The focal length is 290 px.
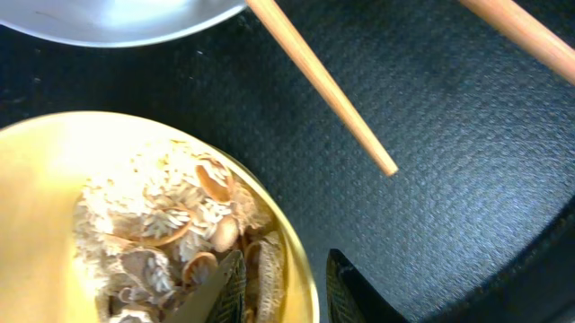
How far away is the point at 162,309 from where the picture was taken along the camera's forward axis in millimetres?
110

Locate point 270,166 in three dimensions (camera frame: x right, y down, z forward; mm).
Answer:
(-7, 2, 124)

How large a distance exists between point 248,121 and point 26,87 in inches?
3.76

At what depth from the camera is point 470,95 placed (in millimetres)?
116

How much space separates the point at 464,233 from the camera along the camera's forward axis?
127 mm

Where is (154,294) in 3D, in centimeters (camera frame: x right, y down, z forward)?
(-5.1, 5.0, 11.0)

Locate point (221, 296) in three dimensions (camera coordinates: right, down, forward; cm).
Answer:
(-1.5, 3.0, 6.5)

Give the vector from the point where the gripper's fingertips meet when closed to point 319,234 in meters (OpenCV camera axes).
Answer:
(0.015, -0.002, 0.034)

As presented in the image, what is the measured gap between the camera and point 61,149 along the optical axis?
101mm

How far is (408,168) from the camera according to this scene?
12.3 cm

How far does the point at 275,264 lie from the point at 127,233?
6.0 cm

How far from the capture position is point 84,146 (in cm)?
10.5

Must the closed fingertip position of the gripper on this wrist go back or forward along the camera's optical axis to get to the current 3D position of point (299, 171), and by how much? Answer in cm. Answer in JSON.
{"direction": "forward", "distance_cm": 2.9}

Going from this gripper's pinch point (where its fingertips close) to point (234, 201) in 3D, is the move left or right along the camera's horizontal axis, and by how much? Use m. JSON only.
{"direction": "left", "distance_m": 0.020}

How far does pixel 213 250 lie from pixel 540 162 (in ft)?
0.454

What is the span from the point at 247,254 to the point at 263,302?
1.8 centimetres

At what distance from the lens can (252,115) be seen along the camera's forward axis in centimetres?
12.1

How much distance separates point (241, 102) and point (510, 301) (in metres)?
0.145

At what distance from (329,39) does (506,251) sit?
4.73 inches

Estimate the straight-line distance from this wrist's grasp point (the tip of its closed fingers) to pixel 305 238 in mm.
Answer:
36

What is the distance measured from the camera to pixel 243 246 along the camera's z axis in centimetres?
11.2

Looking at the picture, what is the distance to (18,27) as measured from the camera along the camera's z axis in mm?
97
